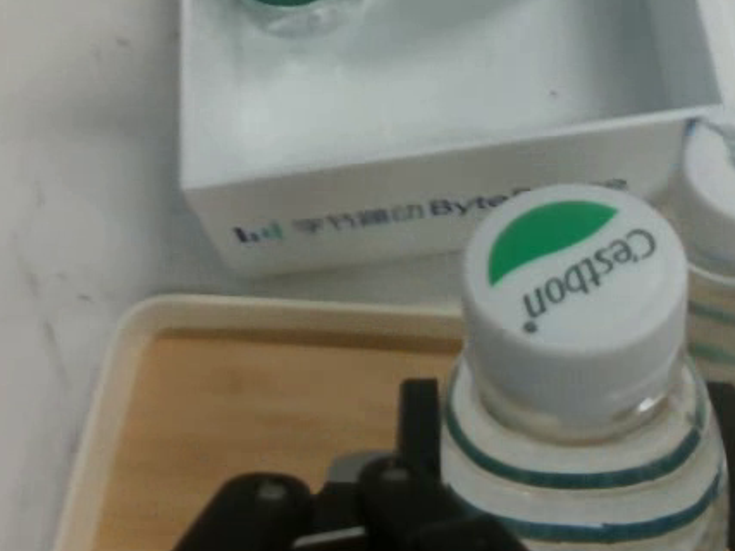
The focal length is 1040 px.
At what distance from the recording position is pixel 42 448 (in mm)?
426

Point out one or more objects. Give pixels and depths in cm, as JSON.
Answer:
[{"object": "held bottle", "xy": [580, 367], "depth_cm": 14.0}]

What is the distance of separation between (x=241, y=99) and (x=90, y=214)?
0.280 ft

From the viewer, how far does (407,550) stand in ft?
0.385

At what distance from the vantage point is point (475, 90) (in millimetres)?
458

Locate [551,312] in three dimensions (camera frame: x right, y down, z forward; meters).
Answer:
(0.025, 0.005, 0.143)

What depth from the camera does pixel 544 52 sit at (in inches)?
18.11

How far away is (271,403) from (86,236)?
12.0 centimetres

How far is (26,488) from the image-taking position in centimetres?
41.9

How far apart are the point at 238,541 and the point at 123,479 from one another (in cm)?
30.4

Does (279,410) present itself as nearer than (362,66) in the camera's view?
Yes

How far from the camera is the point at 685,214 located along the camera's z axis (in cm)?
22.5

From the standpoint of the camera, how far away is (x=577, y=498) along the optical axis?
0.510 feet

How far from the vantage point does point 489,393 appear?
0.506 ft

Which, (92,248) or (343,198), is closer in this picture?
(343,198)

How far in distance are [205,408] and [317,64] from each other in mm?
167

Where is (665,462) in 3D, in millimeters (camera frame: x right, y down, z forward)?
(44, 28, 154)

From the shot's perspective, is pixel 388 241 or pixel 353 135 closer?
pixel 388 241
